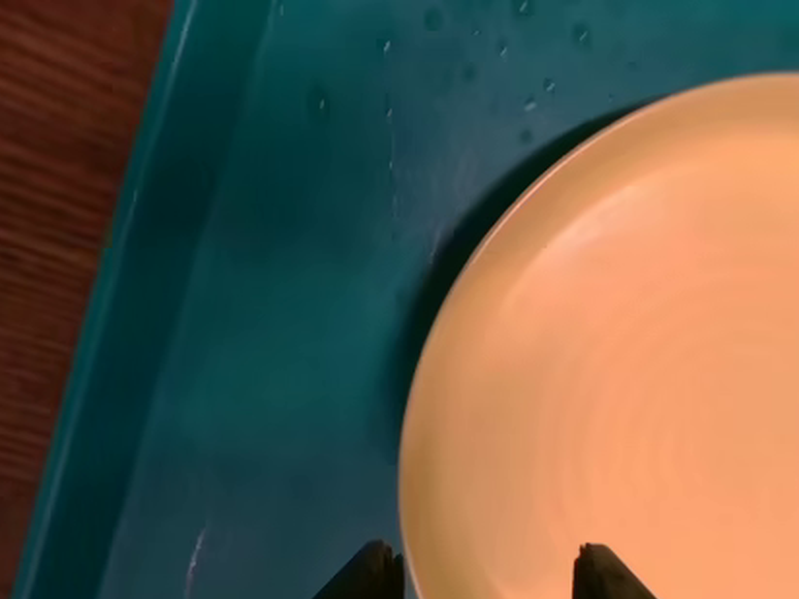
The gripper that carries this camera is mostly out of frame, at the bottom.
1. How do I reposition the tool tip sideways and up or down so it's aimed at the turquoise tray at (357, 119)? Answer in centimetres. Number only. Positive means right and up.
-2.9, 5.6
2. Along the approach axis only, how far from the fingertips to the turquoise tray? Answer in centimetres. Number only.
8.4
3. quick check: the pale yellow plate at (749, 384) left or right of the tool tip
right
